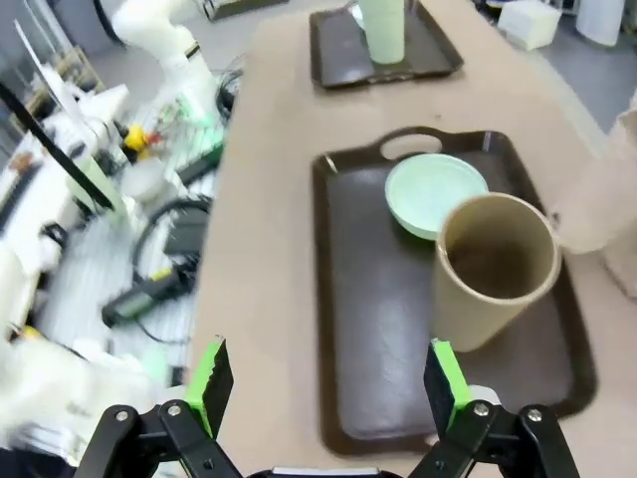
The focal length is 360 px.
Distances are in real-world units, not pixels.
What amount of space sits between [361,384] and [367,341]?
4.7cm

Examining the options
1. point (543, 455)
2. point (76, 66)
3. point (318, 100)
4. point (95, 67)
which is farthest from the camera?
point (95, 67)

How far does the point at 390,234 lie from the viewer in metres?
0.43

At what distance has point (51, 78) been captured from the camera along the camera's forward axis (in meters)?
0.70

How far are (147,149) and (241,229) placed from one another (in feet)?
1.94

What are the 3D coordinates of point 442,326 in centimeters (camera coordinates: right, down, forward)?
(10.5, 6.9, 30.3)

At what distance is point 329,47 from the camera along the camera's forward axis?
0.70m

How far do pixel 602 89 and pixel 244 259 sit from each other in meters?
2.58

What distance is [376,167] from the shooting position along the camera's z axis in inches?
19.20

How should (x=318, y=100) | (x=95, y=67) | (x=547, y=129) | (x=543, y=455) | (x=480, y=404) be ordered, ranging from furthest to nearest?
(x=95, y=67) → (x=318, y=100) → (x=547, y=129) → (x=480, y=404) → (x=543, y=455)

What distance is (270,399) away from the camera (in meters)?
0.35

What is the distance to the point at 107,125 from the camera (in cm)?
94.0

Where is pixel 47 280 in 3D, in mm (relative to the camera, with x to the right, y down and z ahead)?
(-690, 81, 712)

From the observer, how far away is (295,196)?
494mm

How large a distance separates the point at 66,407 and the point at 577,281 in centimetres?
63.5

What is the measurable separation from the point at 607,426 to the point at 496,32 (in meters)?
0.78

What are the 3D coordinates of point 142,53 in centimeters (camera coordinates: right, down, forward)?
(-201.0, -216.1, 325.2)

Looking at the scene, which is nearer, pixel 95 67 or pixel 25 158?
pixel 25 158

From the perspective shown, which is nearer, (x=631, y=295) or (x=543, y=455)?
(x=543, y=455)

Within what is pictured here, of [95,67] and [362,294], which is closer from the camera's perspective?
[362,294]

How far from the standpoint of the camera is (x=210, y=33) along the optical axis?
3041 millimetres

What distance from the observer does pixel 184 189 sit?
2.494ft

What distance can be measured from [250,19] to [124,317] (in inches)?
134.71
